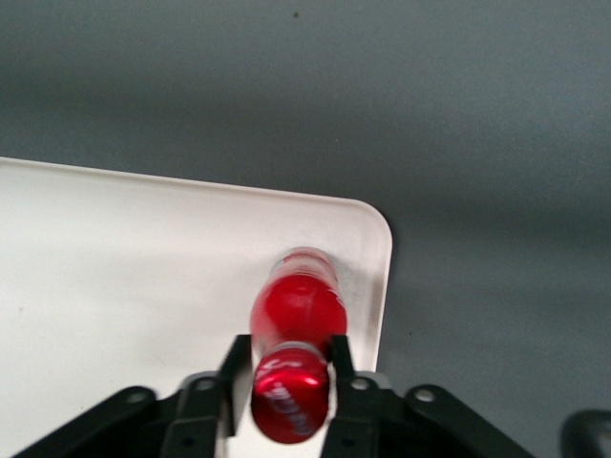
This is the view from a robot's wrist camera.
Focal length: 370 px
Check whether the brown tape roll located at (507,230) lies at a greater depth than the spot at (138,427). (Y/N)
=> I don't see a brown tape roll.
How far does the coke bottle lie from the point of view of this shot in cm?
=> 16.0 cm.
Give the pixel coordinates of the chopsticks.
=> No chopsticks in view, so I can't say.
